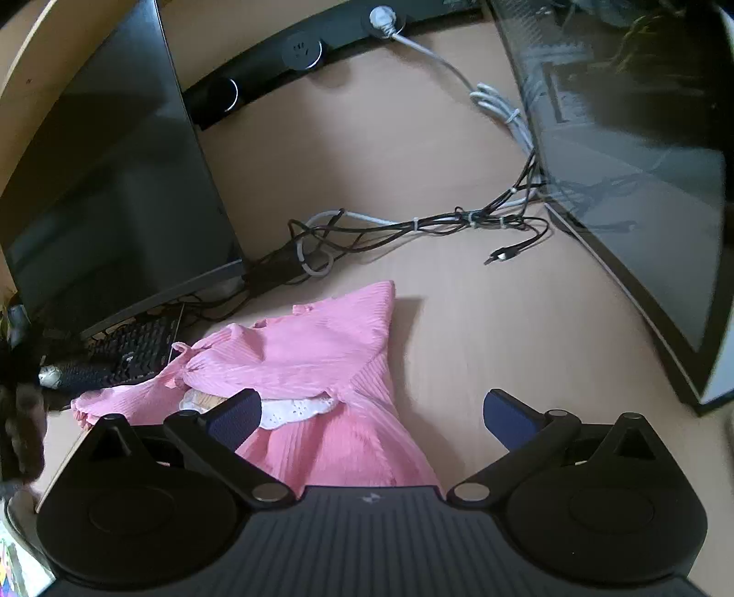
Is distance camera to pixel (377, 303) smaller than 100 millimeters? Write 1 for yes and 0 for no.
0
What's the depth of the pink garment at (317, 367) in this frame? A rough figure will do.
264 millimeters
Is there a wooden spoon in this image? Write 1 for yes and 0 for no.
0
